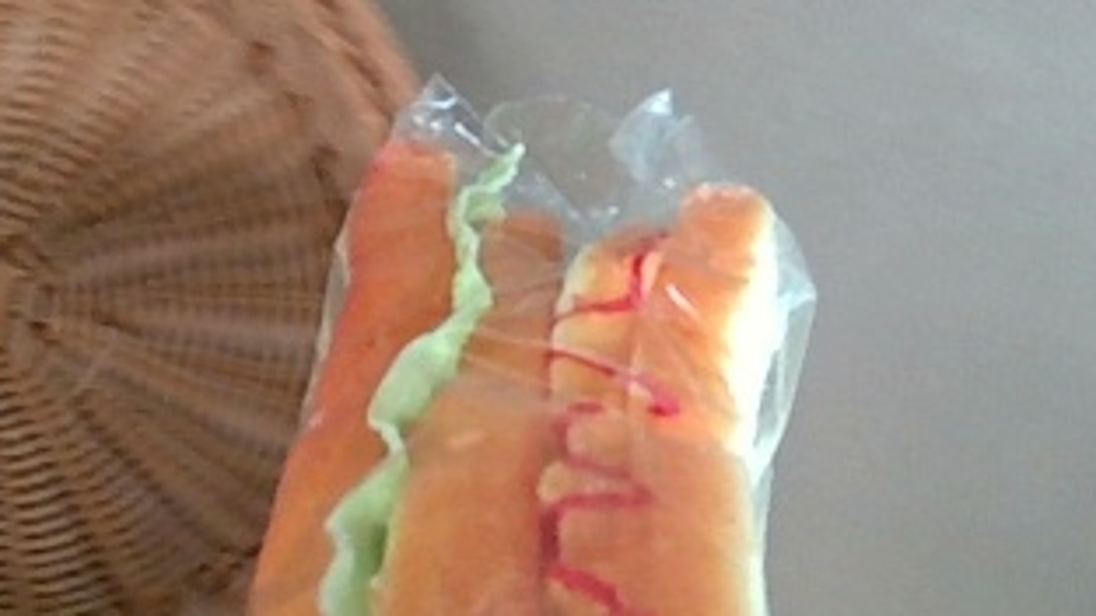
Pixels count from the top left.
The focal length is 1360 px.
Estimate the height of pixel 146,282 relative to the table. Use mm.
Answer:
16 millimeters.
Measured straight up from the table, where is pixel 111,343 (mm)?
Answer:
16 millimeters.
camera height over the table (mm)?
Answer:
403 millimeters.
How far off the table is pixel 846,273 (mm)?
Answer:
0 millimeters.
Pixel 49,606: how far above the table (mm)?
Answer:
15 millimeters.
